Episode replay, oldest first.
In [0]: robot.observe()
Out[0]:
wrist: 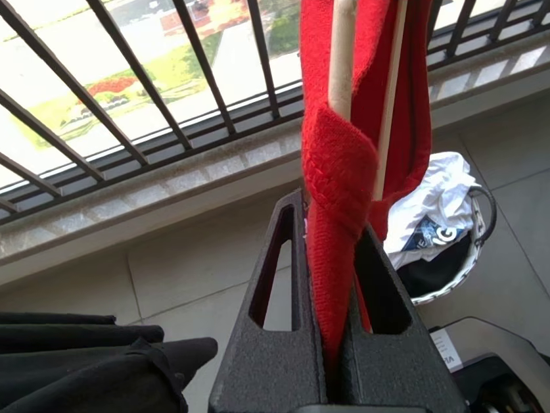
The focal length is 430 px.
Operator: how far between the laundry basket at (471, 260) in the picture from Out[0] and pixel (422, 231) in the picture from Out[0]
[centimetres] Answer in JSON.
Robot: {"estimate_cm": 12.9}
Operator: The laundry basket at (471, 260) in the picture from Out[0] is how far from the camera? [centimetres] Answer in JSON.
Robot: {"estimate_cm": 99.5}
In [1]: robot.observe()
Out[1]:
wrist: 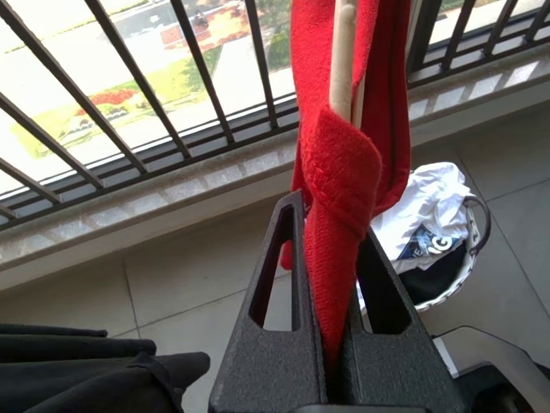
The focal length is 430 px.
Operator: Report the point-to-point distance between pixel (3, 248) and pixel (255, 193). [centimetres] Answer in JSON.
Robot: {"estimate_cm": 76.7}
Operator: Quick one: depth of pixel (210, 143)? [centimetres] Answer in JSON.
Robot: {"estimate_cm": 125.5}
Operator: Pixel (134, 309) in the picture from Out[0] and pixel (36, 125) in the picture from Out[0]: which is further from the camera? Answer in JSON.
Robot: {"estimate": "pixel (134, 309) in the picture from Out[0]"}
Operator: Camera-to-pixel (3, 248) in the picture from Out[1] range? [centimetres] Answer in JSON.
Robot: {"estimate_cm": 125.2}
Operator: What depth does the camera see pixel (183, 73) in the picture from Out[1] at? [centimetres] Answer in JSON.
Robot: {"estimate_cm": 102.4}
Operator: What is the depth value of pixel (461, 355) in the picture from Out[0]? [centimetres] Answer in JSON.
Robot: {"estimate_cm": 101.4}
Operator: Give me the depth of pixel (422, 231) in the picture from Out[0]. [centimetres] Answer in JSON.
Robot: {"estimate_cm": 103.0}
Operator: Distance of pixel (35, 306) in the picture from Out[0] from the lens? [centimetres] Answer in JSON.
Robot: {"estimate_cm": 145.1}
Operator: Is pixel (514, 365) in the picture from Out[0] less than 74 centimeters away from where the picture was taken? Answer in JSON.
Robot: {"estimate": false}
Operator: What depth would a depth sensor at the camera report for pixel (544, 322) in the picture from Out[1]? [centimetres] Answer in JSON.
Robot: {"estimate_cm": 125.9}
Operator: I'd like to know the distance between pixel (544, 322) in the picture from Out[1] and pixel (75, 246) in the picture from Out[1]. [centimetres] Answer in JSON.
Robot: {"estimate_cm": 146.3}
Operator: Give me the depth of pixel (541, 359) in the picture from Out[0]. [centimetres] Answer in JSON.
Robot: {"estimate_cm": 98.9}
